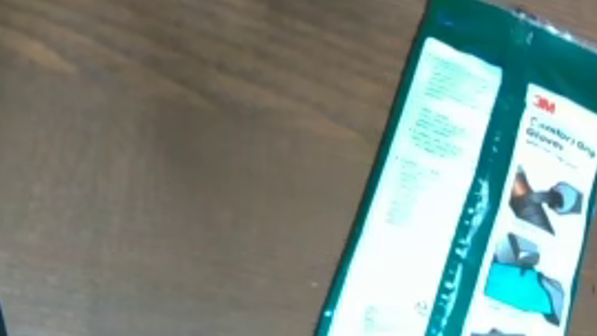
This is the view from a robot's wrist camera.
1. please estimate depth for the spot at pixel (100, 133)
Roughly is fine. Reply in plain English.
About 385 mm from the camera.
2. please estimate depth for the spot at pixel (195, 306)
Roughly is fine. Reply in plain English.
About 380 mm from the camera.
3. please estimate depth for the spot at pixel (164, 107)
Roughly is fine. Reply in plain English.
About 395 mm from the camera.
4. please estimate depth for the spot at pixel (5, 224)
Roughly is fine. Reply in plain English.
About 367 mm from the camera.
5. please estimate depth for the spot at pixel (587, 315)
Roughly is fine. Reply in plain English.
About 428 mm from the camera.
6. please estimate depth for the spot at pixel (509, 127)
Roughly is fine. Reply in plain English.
About 434 mm from the camera.
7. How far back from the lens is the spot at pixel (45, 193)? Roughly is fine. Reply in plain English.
It's roughly 374 mm from the lens.
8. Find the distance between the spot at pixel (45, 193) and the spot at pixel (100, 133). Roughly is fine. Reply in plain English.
41 mm or so.
